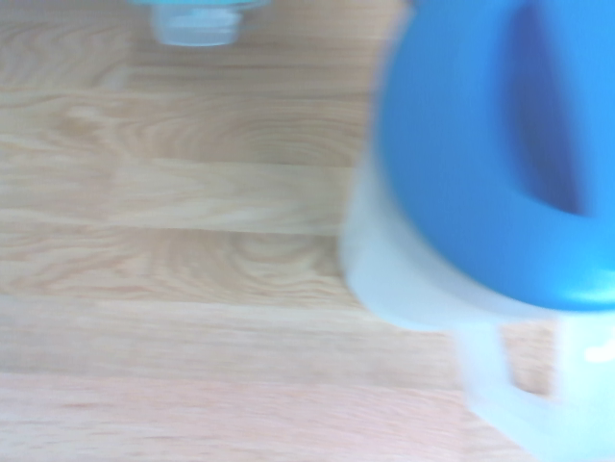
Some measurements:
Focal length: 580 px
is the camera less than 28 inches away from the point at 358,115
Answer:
Yes.
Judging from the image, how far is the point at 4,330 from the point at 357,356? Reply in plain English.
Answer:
It comes to 9.3 inches.
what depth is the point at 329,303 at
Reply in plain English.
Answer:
I'd say 15.8 inches.
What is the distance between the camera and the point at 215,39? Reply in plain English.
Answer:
Somewhere near 15.3 inches.
